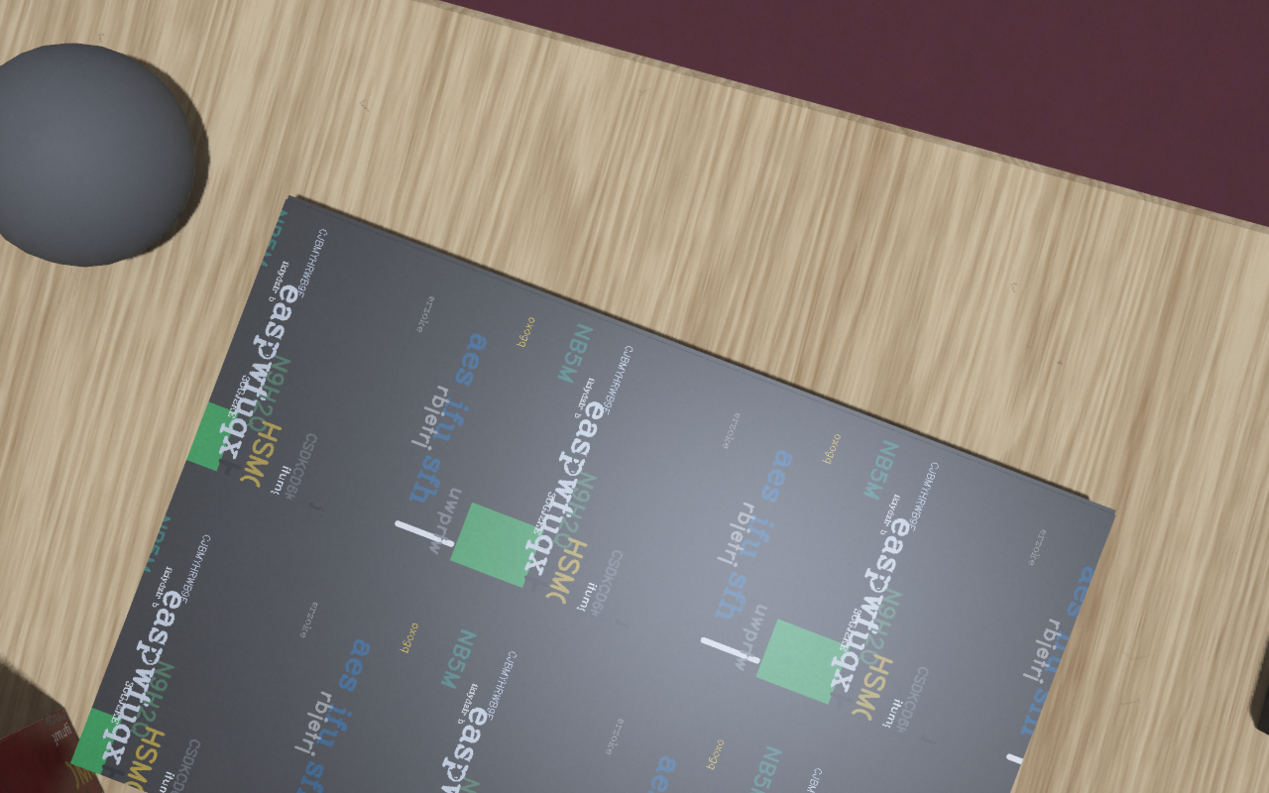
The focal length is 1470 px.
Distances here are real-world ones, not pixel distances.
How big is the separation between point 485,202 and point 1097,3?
3.433ft

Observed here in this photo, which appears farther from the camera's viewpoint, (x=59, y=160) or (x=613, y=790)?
(x=613, y=790)

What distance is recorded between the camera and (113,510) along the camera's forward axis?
30.7 centimetres

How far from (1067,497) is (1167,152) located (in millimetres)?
1023

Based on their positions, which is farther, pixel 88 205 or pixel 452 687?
pixel 452 687

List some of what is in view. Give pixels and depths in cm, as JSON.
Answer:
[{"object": "book", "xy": [566, 562], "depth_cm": 29.1}]

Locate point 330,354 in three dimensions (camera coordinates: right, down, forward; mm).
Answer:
(-60, -8, 291)

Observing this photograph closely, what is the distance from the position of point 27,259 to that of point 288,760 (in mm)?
118

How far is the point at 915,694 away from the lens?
29.1cm

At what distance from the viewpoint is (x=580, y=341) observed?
291 millimetres

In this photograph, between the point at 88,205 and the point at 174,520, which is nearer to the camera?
the point at 88,205

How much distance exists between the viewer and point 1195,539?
1.007 ft

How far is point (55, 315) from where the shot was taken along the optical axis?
0.307 m

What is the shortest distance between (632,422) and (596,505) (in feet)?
0.058

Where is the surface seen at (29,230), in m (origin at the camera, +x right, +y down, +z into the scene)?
(-0.112, -0.031, 0.272)

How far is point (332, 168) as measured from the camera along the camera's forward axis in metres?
0.307

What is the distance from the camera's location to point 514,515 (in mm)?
291

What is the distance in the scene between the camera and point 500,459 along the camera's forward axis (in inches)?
11.45
